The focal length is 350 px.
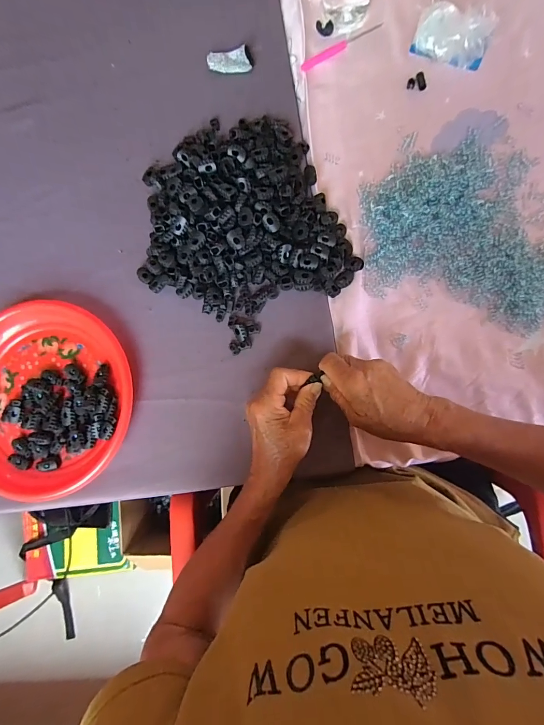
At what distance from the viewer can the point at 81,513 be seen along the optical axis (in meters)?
0.845

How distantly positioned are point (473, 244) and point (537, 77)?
218mm

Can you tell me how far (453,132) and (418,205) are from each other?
0.113m

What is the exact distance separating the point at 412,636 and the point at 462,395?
0.856ft

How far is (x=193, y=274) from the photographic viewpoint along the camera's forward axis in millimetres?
400

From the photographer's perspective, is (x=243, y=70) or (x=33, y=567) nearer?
(x=243, y=70)

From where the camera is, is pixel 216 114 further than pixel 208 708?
Yes

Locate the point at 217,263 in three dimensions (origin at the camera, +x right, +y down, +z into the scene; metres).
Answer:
(-0.061, -0.110, 0.392)

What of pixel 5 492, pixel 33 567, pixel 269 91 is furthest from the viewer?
pixel 33 567

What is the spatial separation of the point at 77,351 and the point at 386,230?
395 millimetres

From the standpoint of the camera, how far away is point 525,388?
0.381 metres

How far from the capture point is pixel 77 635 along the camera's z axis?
0.992 meters

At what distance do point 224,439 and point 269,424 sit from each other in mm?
106

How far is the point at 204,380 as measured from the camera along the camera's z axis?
1.372ft

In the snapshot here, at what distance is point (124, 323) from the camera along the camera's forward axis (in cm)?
42.9

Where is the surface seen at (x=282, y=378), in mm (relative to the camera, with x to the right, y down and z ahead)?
(11, 16, 347)

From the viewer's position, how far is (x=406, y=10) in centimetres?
43.8

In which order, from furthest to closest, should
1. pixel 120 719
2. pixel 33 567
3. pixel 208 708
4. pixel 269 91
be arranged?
1. pixel 33 567
2. pixel 269 91
3. pixel 120 719
4. pixel 208 708

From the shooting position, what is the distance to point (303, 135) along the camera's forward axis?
436mm

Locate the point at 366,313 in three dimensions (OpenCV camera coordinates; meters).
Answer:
(0.109, -0.057, 0.405)

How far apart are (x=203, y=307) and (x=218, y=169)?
16.1 cm

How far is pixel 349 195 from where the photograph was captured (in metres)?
0.421

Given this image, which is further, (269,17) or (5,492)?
(269,17)
